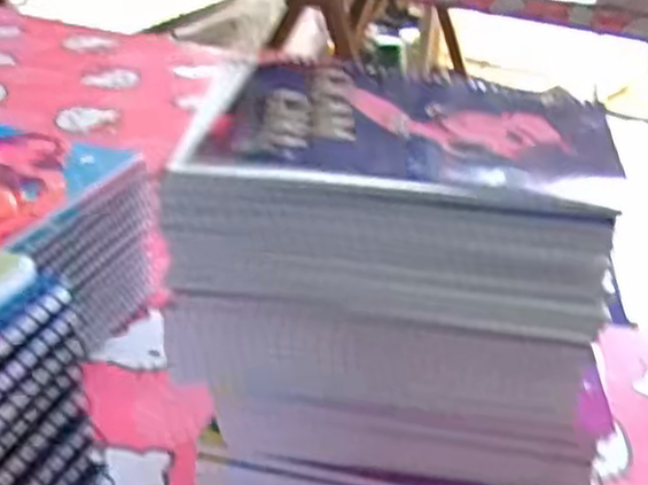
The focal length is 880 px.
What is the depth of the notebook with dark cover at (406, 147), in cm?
44.1
